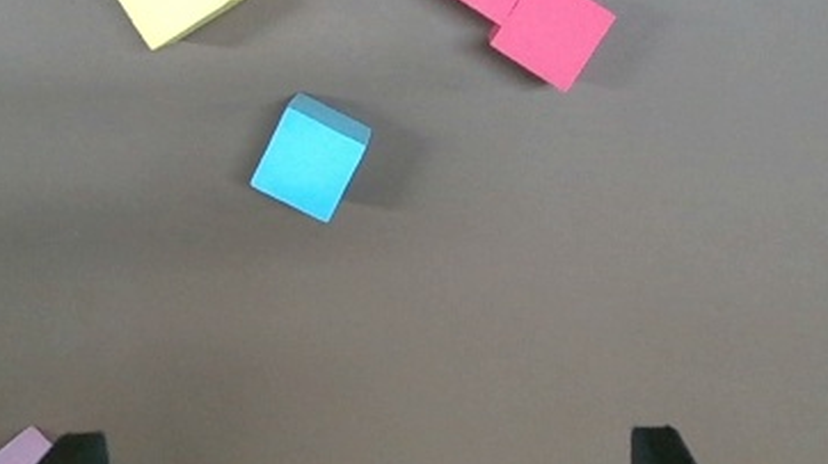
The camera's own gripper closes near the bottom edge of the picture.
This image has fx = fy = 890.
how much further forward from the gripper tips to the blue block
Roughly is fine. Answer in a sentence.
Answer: The fingertips would come level with the blue block after a forward move of 43 cm.
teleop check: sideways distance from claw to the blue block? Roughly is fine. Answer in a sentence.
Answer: Lining my fingers up with the blue block takes a sideways move of 6 cm to the left.
